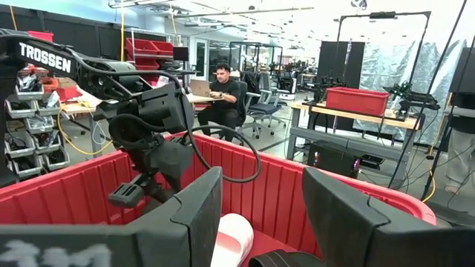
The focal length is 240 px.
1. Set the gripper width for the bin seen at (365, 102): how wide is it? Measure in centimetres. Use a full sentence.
To fit around the bin seen at (365, 102), the fingers should spread 24.0 cm.
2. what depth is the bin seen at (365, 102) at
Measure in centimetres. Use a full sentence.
In this image, the depth of the bin seen at (365, 102) is roughly 239.7 cm.
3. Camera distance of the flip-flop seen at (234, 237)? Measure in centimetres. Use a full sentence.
From the lens, the flip-flop seen at (234, 237) is about 48.0 cm away.
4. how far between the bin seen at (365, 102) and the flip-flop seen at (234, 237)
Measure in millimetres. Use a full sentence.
Measured point to point, the bin seen at (365, 102) and the flip-flop seen at (234, 237) are 2370 mm apart.
